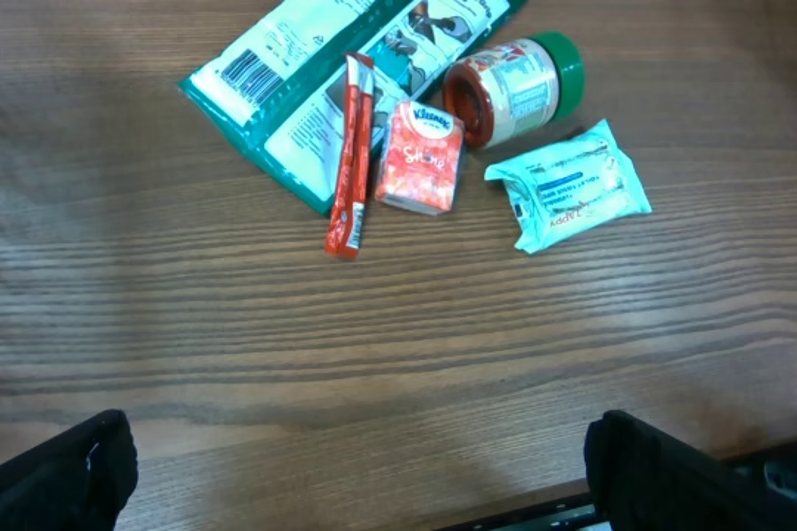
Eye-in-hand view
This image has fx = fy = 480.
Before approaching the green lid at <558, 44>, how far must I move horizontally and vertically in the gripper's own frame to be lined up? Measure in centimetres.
right by 13.7 and up by 6.5
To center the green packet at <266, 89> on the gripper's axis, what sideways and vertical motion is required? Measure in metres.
left by 0.073 and up by 0.035
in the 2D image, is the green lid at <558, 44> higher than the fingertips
yes
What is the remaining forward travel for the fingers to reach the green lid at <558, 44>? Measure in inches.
12.0
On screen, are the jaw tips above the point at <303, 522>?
yes
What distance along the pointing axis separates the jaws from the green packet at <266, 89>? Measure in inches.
11.6
